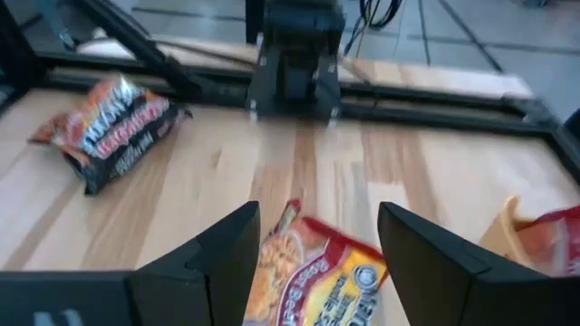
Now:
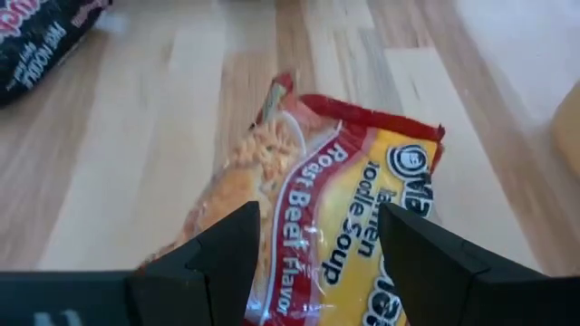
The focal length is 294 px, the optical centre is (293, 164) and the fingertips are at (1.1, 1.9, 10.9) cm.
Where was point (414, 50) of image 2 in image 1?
[388, 185]
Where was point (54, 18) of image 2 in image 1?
[148, 129]
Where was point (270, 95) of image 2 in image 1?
[285, 213]
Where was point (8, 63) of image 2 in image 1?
[115, 161]
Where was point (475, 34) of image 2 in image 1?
[433, 178]
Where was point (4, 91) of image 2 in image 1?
[108, 178]
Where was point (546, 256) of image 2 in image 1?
out of view
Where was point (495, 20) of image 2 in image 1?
[449, 169]
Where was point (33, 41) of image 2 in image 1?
[132, 144]
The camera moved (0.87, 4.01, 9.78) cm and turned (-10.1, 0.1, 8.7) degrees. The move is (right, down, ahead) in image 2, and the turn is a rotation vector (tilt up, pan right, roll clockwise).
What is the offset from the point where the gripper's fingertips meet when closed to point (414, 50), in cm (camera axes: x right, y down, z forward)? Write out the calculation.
Match in image 1: (388, 185)
Lens distortion: small
Without the rotation = (388, 185) rotated by (10.1, -0.1, -8.7) degrees = (386, 118)
Parallax in y = 118 − 50 = 68 px
Pixels from centre = 118 − 164 = -46 px
Depth = (focal length × move down − pixels from centre × move ahead) / parallax = (294 × 4.01 − (-46) × 9.78) / 68 = (1178.94 − (-449.88)) / 68 = 1628.82 / 68 = 24.0 cm
Right of the camera ≈ 10.0 cm
Down from the camera ≈ -9.5 cm
Offset = (right, down, depth) − fingertips = (10.0, -9.5, 24.0) − (1.1, 1.9, 10.9) = (8.9, -11.4, 13.1) cm
Would closing now pinch that exact spot? no
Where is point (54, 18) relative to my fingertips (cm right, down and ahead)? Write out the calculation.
Match in image 1: (148, 129)
Lens distortion: small
Without the rotation = (148, 129) rotated by (10.1, -0.1, -8.7) degrees = (135, 98)
Parallax in x = 135 − 54 = 81 px
Pixels from centre = 135 − 293 = -158 px
Depth = (focal length × move right − pixels from centre × move ahead) / parallax = (294 × 0.87 − (-158) × 9.78) / 81 = (255.78 − (-1545.24)) / 81 = 1801.02 / 81 = 22.2 cm
Right of the camera ≈ -18.3 cm
Down from the camera ≈ -11.2 cm
Offset = (right, down, depth) − fingertips = (-18.3, -11.2, 22.2) − (1.1, 1.9, 10.9) = (-19.4, -13.1, 11.3) cm
Would closing now pinch that exact spot? no
